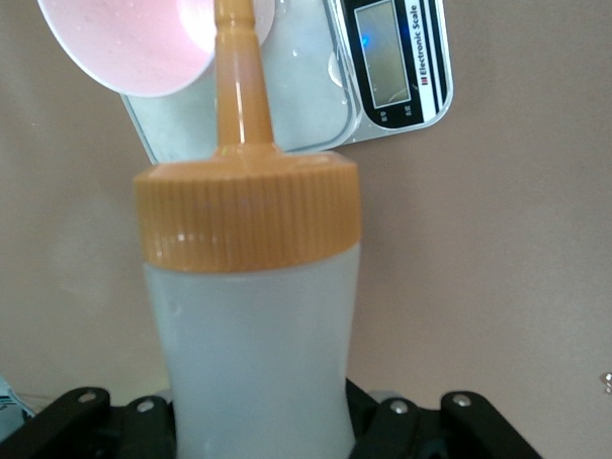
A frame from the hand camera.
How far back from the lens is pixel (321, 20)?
Looks like 8.0 inches.
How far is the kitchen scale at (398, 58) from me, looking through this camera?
Roughly 8.5 inches from the viewpoint.
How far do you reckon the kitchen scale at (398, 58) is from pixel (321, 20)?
Somewhere around 1.9 inches.
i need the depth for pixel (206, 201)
Somewhere near 3.2 inches.
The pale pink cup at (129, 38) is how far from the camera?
Depth: 6.8 inches.
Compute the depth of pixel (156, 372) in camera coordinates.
Looks like 17.7 inches.
